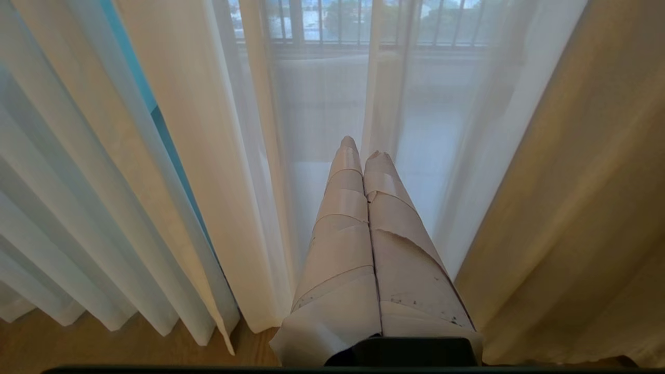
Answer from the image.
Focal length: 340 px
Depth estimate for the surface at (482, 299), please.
102.4 centimeters
